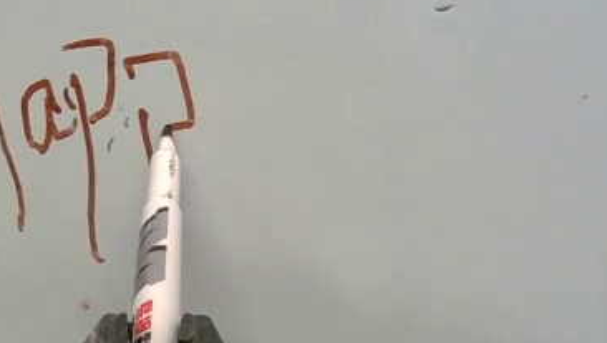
lens-to-point (518, 216) distance - 20.5 centimeters
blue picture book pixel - not found
depth reading for the marker - 15.8 centimeters
